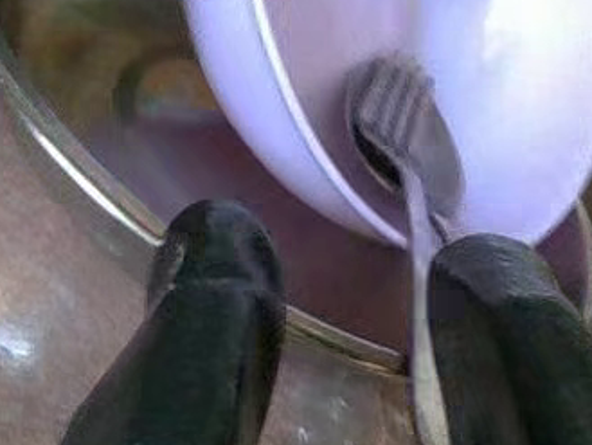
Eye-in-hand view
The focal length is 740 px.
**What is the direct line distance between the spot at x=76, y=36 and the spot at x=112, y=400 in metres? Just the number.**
0.139

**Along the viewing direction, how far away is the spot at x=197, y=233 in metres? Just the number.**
0.102

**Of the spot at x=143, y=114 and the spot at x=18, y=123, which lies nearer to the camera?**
spot at x=18, y=123

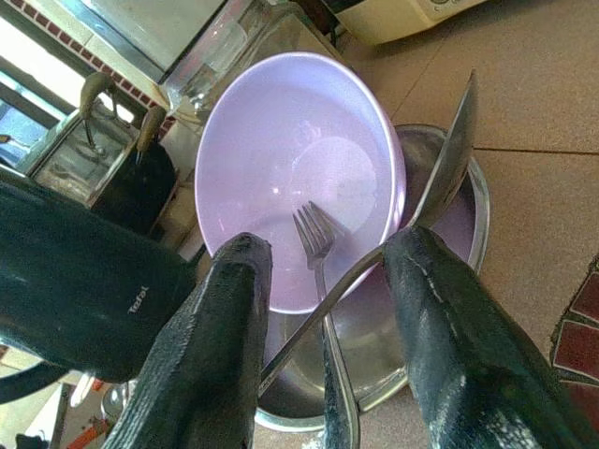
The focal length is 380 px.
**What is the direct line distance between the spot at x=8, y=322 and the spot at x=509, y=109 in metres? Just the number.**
0.424

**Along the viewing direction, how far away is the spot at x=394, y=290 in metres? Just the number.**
0.093

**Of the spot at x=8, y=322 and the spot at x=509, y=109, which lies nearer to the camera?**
spot at x=509, y=109

